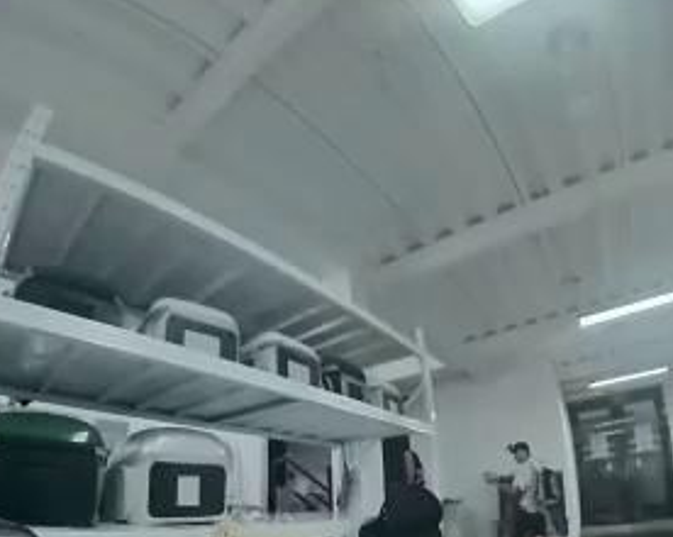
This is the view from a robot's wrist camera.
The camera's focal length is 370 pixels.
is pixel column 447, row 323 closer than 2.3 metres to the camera Nope
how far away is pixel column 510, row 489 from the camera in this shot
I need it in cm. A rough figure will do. Approximately 417 centimetres
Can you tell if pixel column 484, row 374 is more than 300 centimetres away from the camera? Yep
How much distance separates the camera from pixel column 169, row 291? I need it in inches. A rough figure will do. Approximately 51 inches
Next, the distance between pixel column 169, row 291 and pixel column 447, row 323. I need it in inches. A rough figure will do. Approximately 133 inches
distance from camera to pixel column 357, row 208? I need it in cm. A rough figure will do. Approximately 262 centimetres
